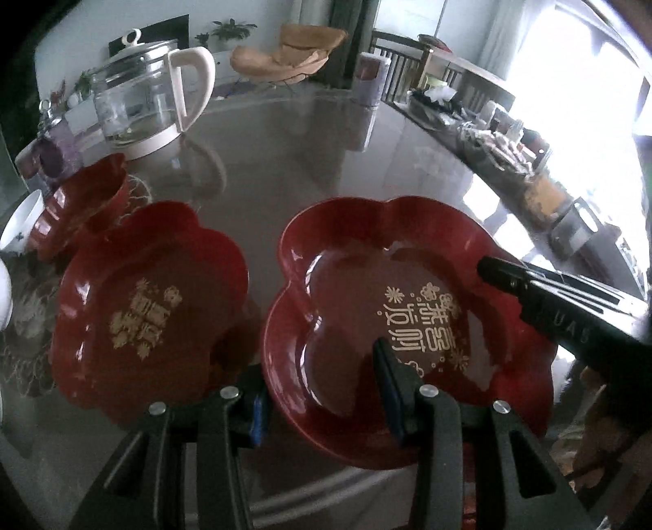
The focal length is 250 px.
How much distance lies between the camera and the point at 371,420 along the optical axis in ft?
0.359

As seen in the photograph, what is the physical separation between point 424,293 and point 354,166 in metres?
0.216

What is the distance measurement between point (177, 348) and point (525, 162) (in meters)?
0.762

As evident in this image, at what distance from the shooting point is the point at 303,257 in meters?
0.144

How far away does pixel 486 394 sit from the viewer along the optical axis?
12.2 centimetres

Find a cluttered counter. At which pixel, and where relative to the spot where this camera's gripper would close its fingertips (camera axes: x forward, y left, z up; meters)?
(509, 155), offset (0.310, -0.444, 0.342)

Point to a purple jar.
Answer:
(57, 142)

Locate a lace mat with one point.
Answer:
[29,310]

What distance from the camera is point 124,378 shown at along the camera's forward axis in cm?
13.1

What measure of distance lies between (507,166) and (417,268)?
1.629ft

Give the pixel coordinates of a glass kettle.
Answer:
(139, 106)

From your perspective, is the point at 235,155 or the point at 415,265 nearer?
the point at 415,265

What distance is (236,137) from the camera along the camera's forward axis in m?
0.316

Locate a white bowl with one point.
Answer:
[20,220]

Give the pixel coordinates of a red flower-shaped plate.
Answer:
[367, 277]

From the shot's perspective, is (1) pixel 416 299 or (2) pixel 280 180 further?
(2) pixel 280 180

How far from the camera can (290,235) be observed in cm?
13.2

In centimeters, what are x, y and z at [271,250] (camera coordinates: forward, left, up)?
(21.6, 5.1, 2.7)

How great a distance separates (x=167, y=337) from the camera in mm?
156

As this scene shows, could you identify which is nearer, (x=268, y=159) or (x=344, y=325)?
(x=344, y=325)

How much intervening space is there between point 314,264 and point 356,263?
28 mm

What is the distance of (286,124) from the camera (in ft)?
1.153

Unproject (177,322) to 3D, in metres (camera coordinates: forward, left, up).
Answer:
(0.163, 0.115, -0.032)
